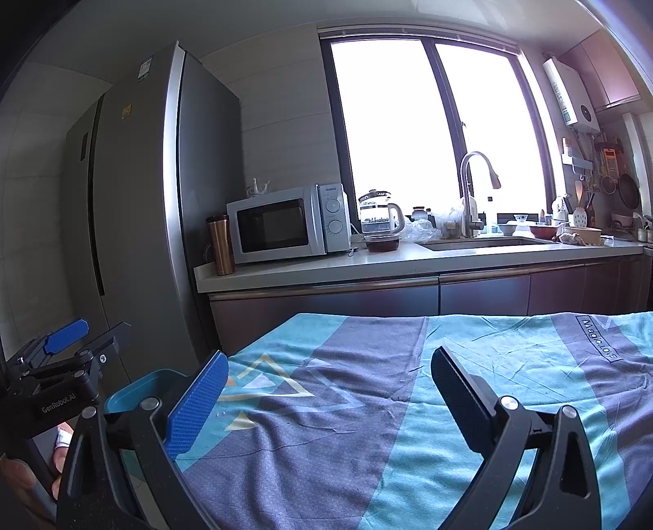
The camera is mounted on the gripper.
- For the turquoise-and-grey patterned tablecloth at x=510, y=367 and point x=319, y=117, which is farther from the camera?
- Point x=319, y=117.
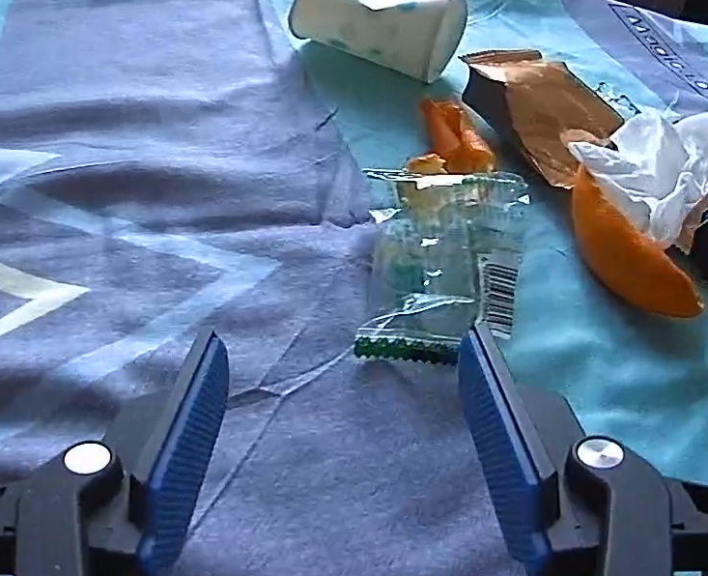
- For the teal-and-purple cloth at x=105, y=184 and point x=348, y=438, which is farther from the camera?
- The teal-and-purple cloth at x=105, y=184.
